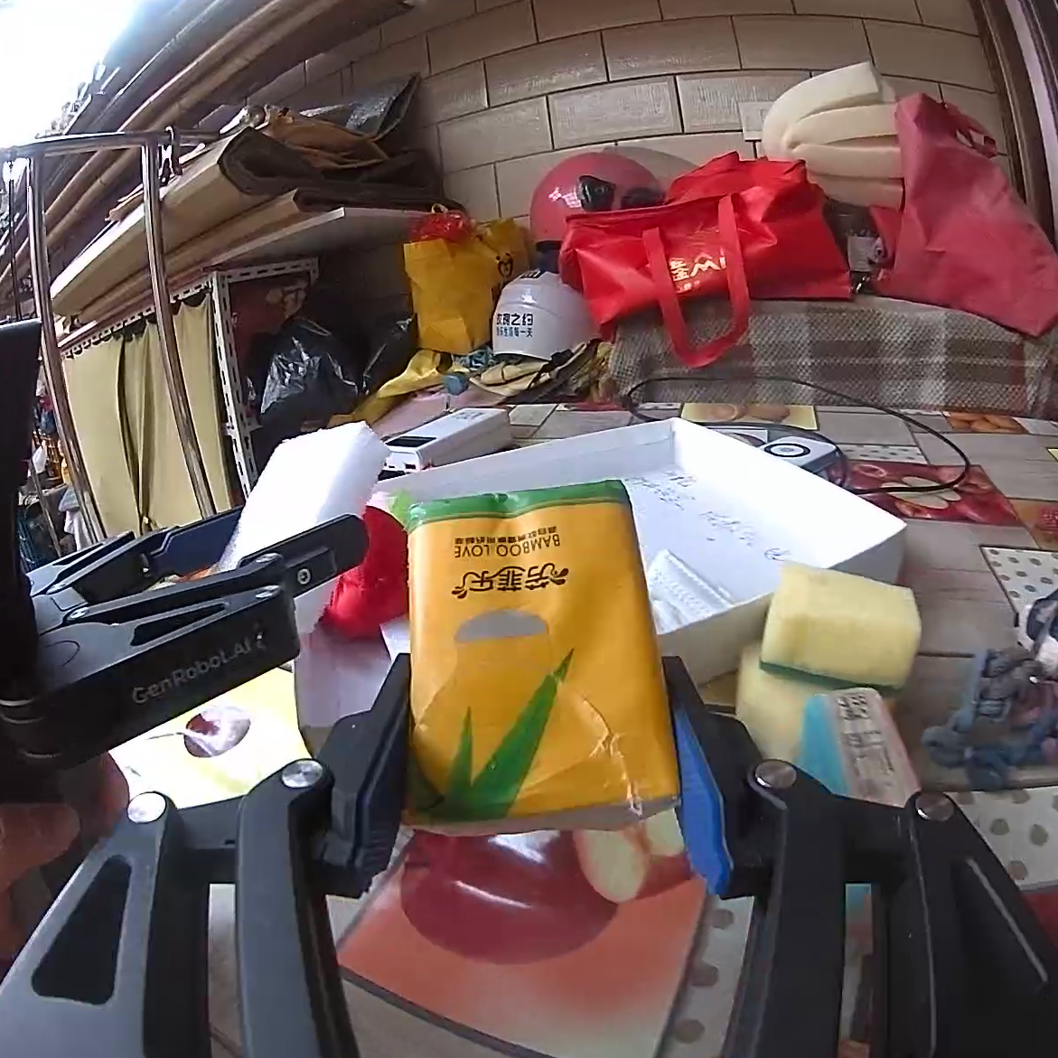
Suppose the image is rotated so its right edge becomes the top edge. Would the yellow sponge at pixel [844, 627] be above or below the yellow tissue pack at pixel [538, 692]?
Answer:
Above
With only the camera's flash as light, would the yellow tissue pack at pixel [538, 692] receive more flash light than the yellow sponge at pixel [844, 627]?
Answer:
Yes
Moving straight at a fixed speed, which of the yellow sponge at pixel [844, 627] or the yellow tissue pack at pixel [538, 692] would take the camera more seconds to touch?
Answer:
The yellow sponge
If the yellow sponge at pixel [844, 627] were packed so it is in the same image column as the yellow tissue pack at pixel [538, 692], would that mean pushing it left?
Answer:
Yes
